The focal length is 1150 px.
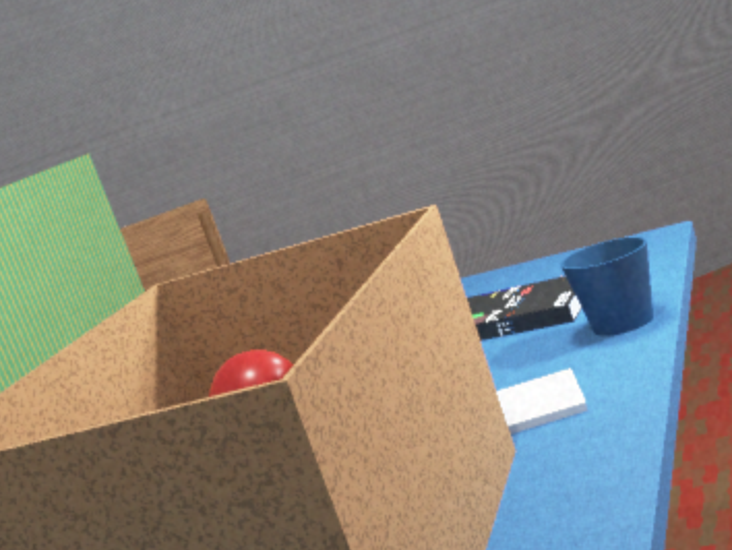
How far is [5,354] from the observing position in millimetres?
1459

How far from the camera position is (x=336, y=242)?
3.080 ft

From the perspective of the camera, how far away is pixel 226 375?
777 mm

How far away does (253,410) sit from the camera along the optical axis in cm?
57.0

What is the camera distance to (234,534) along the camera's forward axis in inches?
23.40

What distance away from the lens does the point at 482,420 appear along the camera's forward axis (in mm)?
881

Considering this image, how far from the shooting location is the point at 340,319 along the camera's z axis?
0.650m
